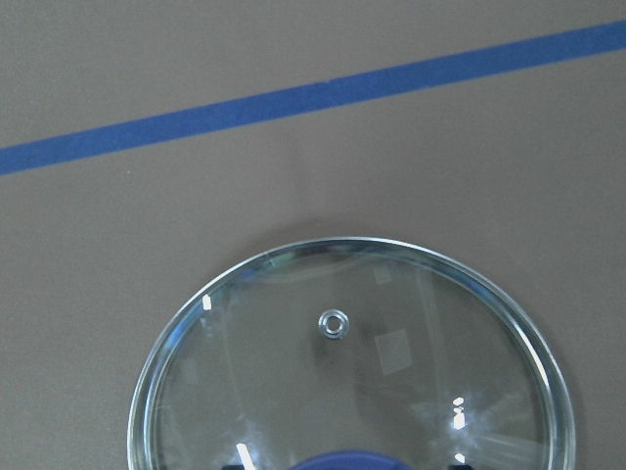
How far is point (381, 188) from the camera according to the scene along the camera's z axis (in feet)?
0.574

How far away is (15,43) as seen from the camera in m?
0.171

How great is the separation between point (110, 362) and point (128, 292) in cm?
3.1

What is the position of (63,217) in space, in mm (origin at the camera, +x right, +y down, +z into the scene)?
(-99, -8, 180)

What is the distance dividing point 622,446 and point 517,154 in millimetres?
128

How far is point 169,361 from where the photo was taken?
18.6 centimetres

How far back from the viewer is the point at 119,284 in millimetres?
183

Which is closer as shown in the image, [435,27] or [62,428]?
[435,27]

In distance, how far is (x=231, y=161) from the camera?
6.89 inches

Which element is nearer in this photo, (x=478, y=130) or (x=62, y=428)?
(x=478, y=130)

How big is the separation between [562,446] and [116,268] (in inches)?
7.62

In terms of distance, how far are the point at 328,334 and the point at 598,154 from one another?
0.124m

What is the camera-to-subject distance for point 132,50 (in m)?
0.171

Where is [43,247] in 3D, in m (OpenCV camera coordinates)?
(-0.108, 0.004, 0.182)

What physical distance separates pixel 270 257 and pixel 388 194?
5.2 cm

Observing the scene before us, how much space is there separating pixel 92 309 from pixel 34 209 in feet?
0.151

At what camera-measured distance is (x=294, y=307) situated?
0.181 meters

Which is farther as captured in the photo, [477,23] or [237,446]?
[237,446]

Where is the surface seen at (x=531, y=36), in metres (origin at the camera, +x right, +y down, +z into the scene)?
(0.080, -0.073, 0.166)

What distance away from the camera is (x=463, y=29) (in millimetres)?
167

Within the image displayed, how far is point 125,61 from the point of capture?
0.171m
